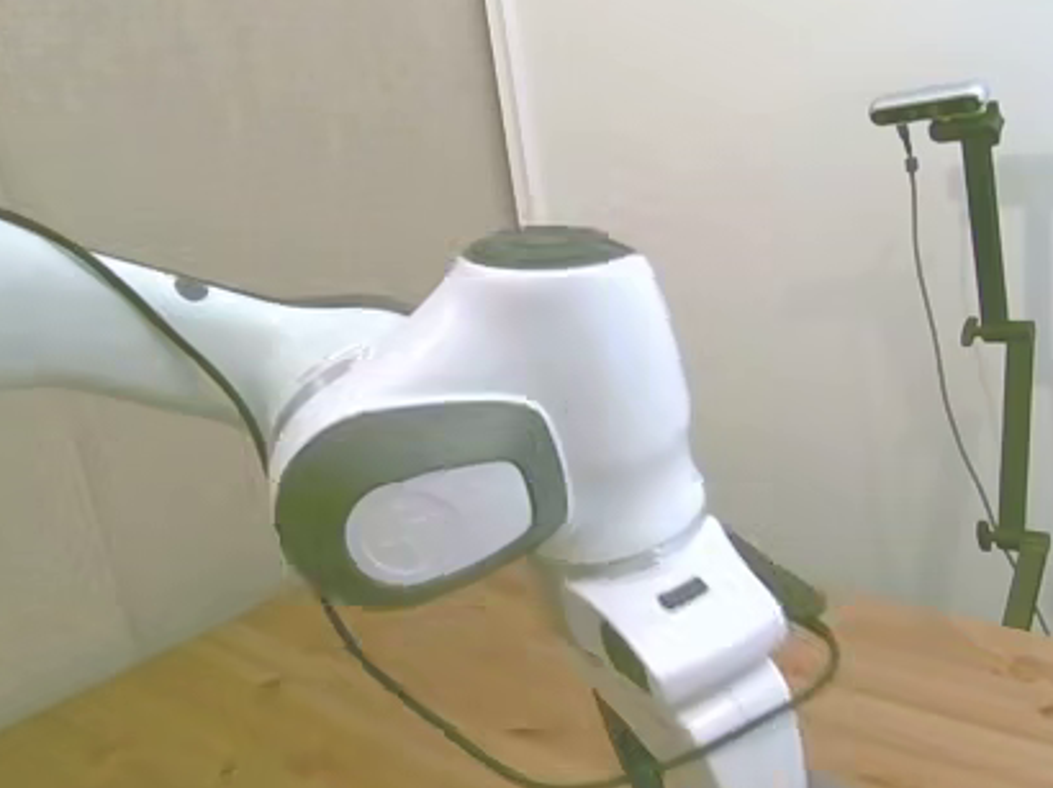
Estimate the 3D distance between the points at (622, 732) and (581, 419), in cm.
24.7
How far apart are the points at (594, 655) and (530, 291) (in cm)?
22.5
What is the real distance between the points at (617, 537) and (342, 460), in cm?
12.3
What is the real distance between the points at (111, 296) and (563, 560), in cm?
22.3
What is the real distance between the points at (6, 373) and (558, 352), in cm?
22.2
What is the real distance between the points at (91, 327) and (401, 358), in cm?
14.2
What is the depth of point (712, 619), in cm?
41.7
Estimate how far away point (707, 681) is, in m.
0.421
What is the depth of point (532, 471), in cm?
39.2
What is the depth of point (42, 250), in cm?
40.4
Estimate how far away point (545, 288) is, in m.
0.390
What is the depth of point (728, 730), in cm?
41.7
